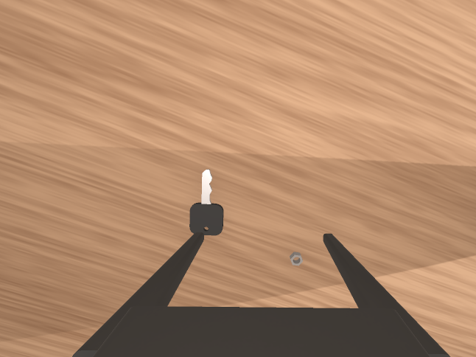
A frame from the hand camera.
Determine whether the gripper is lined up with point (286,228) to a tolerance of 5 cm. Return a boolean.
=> true
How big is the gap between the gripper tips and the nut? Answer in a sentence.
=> The straight-line distance between the gripper tips and the nut is 5.5 cm.
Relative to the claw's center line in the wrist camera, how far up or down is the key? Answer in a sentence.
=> The up/down offset of the key from the tool axis, in the gripper frame, is 1.1 cm up.
